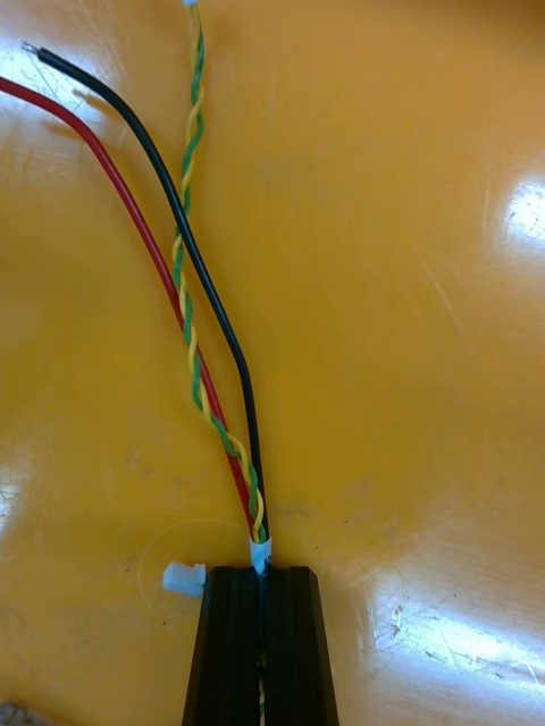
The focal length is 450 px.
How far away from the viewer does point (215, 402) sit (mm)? 92mm
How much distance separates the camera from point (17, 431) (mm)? 94mm
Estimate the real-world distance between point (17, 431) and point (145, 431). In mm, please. 27mm
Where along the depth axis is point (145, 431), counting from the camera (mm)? 94mm
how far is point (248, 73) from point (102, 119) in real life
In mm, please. 28mm
